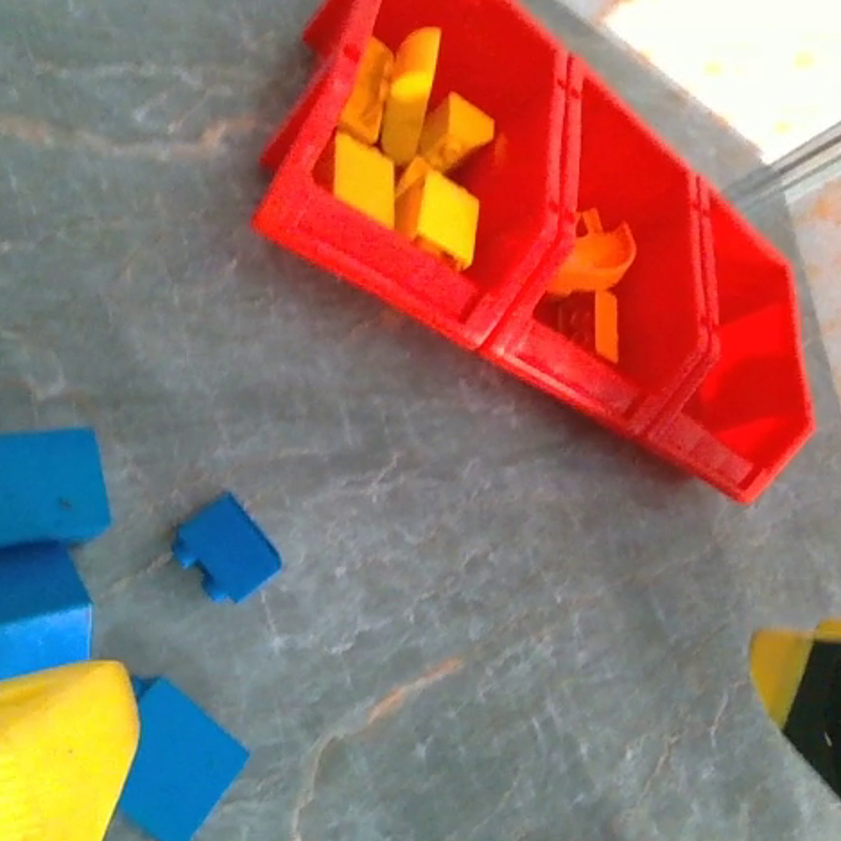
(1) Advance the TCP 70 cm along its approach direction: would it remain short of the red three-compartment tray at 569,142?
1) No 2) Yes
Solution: 1) No
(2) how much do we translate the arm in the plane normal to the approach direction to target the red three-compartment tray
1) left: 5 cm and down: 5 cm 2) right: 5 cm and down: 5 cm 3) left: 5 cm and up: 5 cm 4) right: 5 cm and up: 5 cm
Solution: 4) right: 5 cm and up: 5 cm
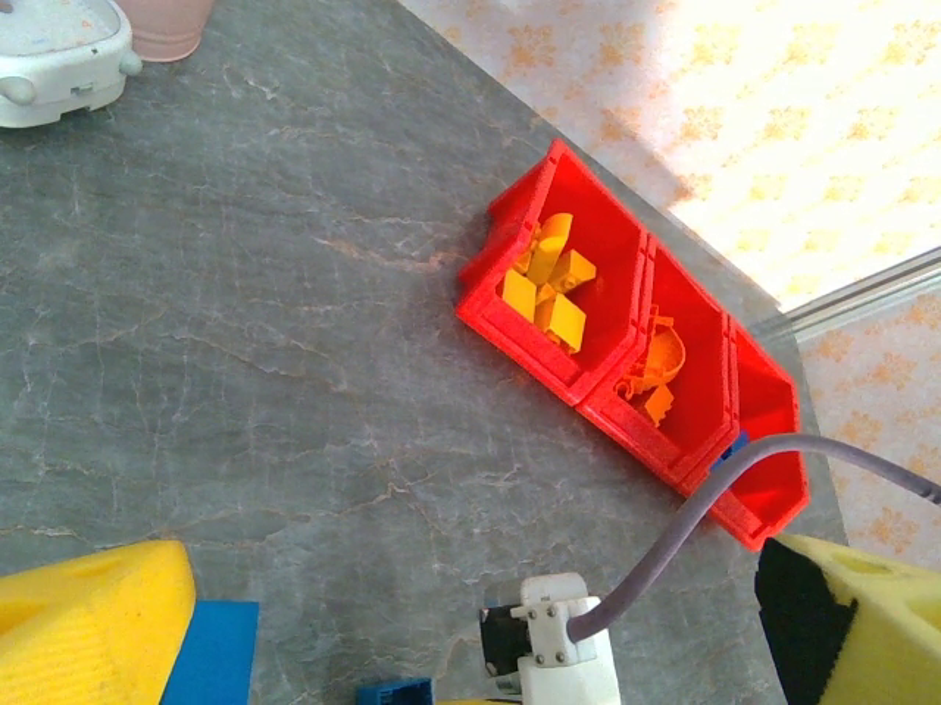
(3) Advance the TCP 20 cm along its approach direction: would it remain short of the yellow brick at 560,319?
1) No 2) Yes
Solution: 2) Yes
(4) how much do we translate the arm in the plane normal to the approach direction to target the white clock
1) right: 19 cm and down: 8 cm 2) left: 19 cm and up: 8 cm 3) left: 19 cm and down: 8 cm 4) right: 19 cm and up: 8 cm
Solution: 2) left: 19 cm and up: 8 cm
